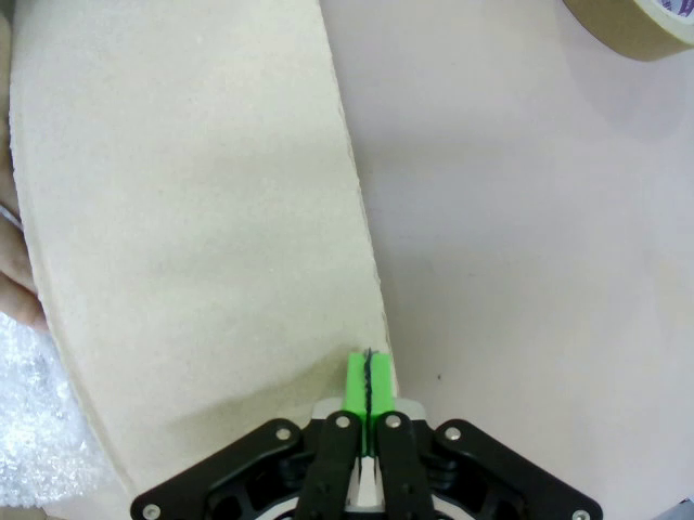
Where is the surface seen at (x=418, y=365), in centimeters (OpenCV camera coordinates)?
(3.8, 5.2, 20.3)

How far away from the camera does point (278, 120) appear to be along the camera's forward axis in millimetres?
133

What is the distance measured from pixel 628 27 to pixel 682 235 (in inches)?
5.40

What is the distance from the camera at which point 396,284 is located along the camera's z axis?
7.65 inches

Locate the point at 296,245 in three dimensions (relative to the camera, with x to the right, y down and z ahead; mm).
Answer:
(-19, -9, 140)

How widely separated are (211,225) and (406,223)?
97 mm

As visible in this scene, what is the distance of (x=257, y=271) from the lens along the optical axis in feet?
0.45

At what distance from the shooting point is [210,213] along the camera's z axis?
12.7 cm

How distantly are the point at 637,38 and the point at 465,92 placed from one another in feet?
0.37

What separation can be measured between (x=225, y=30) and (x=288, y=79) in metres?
0.03

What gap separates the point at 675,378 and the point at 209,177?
1.056ft

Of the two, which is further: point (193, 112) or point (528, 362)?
point (528, 362)

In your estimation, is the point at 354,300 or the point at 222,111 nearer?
the point at 222,111

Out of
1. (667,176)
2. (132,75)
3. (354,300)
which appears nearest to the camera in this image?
(132,75)

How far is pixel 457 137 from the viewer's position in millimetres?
180

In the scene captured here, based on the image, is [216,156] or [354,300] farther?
[354,300]

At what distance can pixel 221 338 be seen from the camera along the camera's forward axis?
0.435ft

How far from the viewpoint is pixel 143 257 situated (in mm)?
119

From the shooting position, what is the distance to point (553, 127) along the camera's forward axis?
177mm

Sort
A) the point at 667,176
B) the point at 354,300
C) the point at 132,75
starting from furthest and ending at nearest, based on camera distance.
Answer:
the point at 667,176, the point at 354,300, the point at 132,75

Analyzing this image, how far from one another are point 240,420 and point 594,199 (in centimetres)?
20.9

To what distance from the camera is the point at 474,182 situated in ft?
0.60

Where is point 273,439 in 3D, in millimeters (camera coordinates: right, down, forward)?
(-20, 46, 96)
